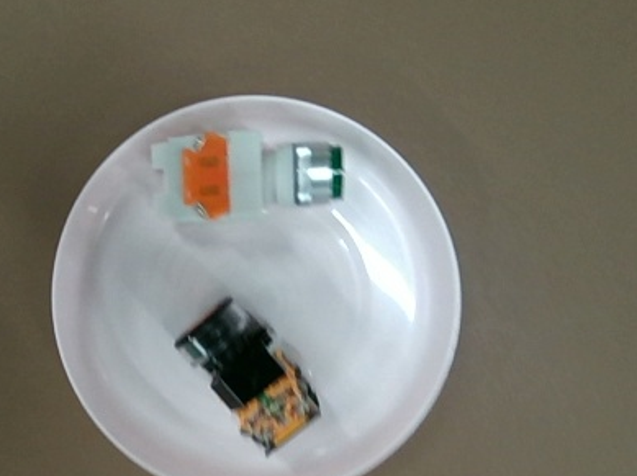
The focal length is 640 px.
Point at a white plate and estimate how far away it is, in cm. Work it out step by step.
Position in the image: (352, 280)
Endpoints: (53, 299), (459, 299)
Size in the image = 459 - 53 = 406 px
Real size ≈ 18.5 cm
Distance = focal length · real size / size in the image = 640 · 18.5 / 406 = 29.2 cm
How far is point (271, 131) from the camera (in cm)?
27.2
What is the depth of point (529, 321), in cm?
29.0
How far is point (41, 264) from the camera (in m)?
0.311
